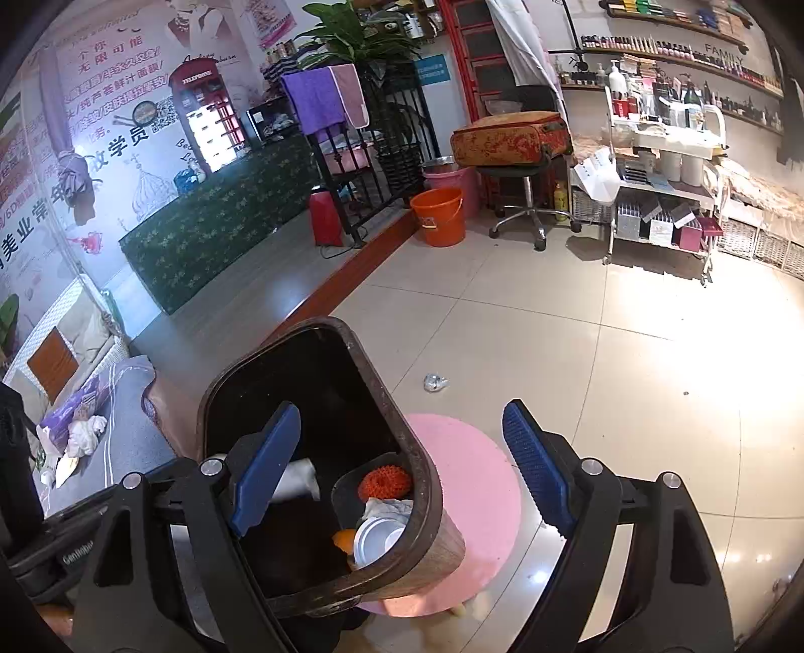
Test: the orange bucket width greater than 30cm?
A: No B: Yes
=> A
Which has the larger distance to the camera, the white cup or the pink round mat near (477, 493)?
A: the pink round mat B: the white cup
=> A
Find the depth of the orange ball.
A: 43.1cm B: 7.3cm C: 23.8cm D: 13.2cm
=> A
